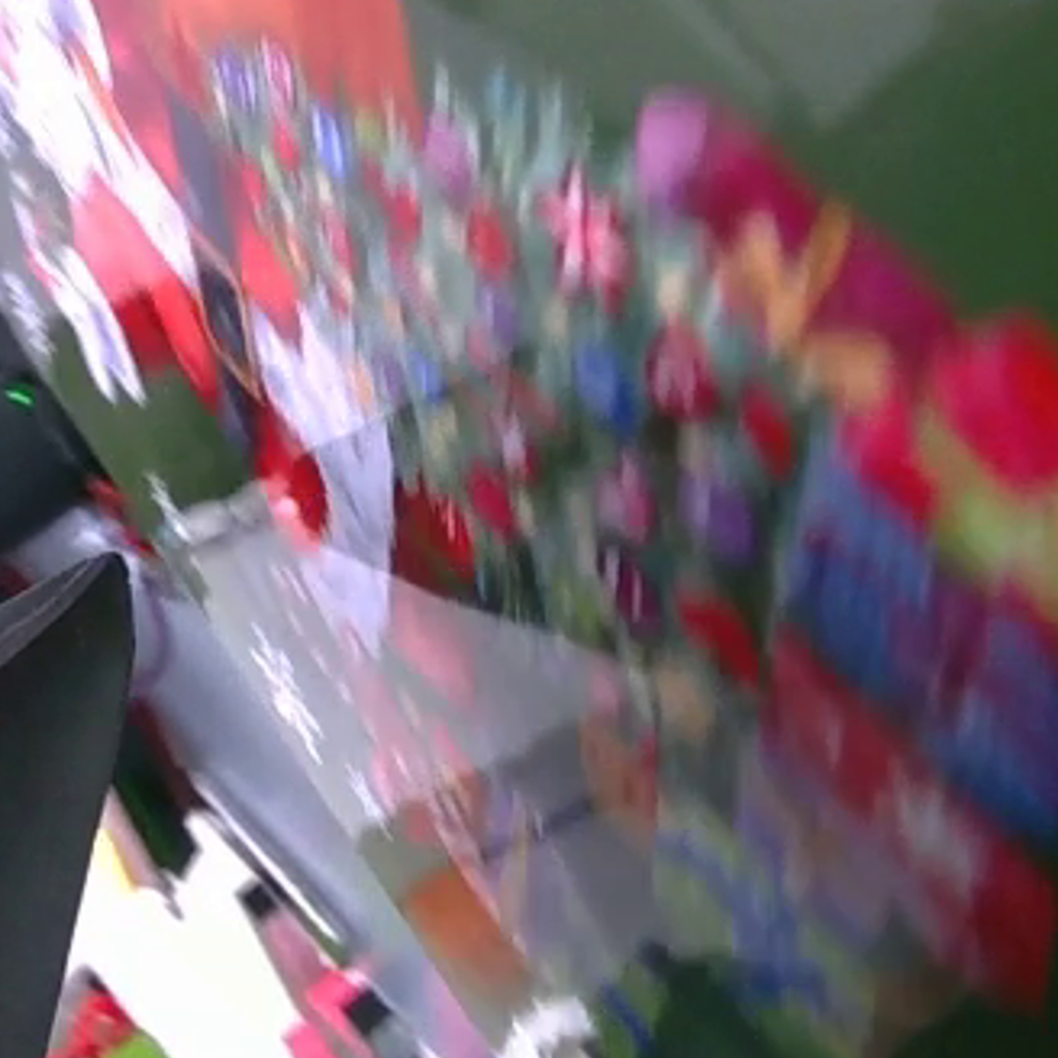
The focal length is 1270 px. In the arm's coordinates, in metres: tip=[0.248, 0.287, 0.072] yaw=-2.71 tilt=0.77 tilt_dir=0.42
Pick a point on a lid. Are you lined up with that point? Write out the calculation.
Lid: at (772, 288)
Spot straight below the gripper: (462, 588)
Offset right in the picture ≈ 0.043 m
Offset up in the picture ≈ 0.093 m
Picture right, in the arm's axes = (cos(yaw), sin(yaw)) = (cos(-2.71), sin(-2.71)) = (-0.908, -0.418)
Picture up, in the arm's axes = (-sin(yaw), cos(yaw)) = (0.418, -0.908)
Move = offset right × picture right + offset up × picture up = 0.043 × (-0.908, -0.418) + 0.093 × (0.418, -0.908) = (0.000, -0.102) m
Target = tip + move = (0.248, 0.287) + (0.000, -0.102) = (0.248, 0.185) m
Length of the move = √(0.000² + (-0.102)²) = 0.102 m
Lined up (within 0.02 m)? 0.102 ≥ 0.02, so no
